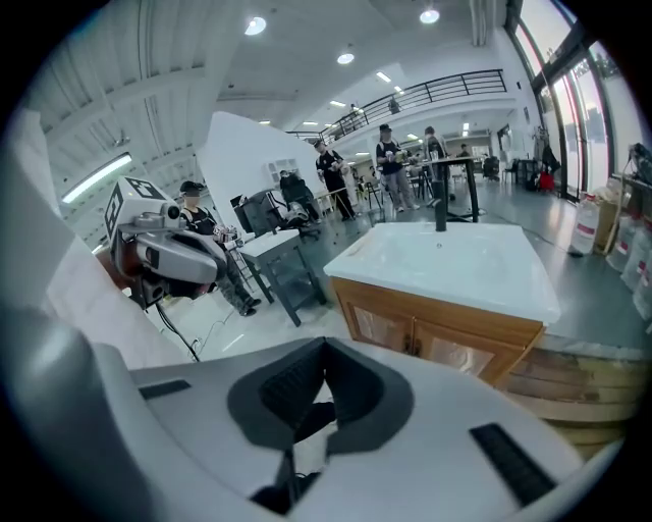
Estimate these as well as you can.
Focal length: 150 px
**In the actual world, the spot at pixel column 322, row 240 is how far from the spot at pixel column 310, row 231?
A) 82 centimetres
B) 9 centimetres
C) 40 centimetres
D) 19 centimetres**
C)

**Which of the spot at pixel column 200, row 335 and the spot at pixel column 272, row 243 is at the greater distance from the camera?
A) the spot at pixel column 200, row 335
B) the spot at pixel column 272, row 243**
A)

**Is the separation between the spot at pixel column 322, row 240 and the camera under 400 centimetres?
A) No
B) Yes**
B)

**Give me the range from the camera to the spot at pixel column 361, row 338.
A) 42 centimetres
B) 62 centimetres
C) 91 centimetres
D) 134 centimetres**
B)

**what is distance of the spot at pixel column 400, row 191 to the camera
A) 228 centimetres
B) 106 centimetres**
A)

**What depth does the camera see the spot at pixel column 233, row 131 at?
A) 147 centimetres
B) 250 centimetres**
B)

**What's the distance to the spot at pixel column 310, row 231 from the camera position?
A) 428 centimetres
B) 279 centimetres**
B)

